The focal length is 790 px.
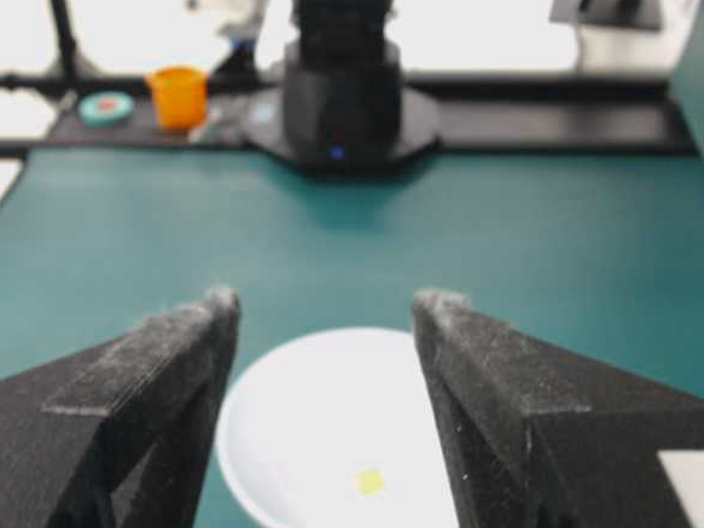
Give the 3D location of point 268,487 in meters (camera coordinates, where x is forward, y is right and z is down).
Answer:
(0.409, -0.044, 0.117)

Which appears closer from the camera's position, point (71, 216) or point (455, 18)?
point (71, 216)

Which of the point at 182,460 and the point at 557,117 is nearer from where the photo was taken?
the point at 182,460

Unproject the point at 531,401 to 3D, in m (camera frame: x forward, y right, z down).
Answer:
(0.093, 0.021, 0.016)

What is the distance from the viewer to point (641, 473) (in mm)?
78

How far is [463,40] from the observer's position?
1.092 metres

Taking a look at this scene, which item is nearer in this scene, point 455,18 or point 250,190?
point 250,190

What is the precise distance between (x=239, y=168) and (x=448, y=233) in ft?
0.732

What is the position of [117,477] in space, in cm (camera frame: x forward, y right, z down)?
(9.0, -2.7, 2.5)

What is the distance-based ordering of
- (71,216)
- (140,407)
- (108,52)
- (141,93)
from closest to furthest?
1. (140,407)
2. (71,216)
3. (141,93)
4. (108,52)

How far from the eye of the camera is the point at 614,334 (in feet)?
1.875

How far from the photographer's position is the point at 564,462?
8.2 cm

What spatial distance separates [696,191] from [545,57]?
14.46 inches

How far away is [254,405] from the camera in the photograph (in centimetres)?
43.3

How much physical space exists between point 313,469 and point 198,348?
0.339m

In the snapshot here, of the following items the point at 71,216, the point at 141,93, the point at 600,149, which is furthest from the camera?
the point at 141,93

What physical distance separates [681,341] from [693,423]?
52.4cm

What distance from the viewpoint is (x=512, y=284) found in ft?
2.031

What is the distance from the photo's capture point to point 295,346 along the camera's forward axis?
0.453 meters

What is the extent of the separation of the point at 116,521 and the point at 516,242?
0.584m

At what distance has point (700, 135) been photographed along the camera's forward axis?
0.771 meters

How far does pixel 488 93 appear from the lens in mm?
916

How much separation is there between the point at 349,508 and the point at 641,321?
281 mm
